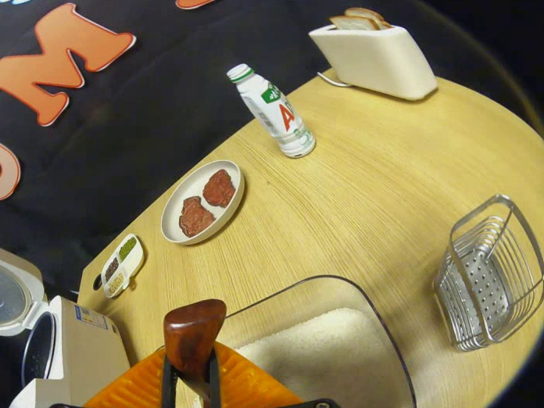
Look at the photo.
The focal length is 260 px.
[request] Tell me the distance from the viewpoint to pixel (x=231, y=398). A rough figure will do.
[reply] 3 in.
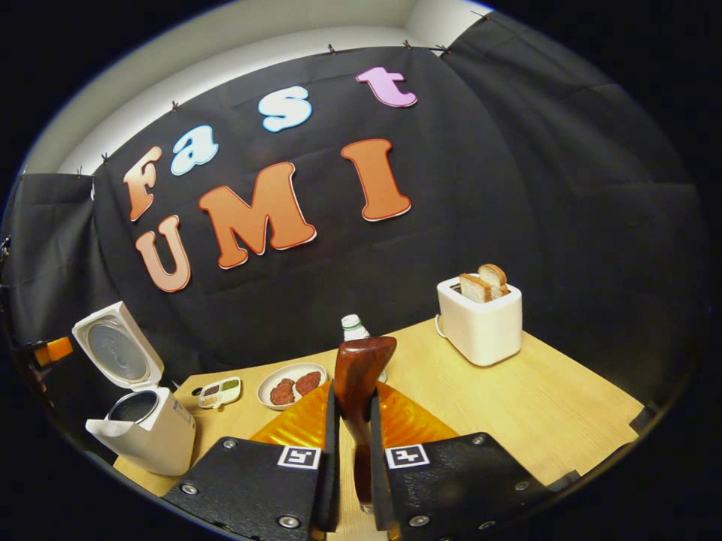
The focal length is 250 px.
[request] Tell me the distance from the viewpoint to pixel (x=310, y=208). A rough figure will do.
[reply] 27 in.
